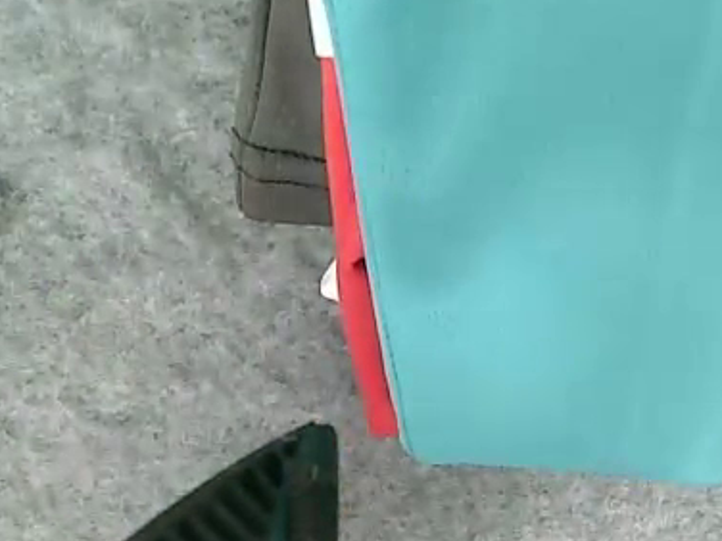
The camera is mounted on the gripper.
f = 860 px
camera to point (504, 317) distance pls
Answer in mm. Close to 143 mm.
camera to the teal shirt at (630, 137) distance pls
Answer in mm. Close to 129 mm.
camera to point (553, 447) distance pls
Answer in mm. Close to 162 mm.
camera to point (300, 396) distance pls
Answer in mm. Close to 226 mm.
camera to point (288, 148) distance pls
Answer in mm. Close to 181 mm.
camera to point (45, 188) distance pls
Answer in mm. Close to 207 mm.
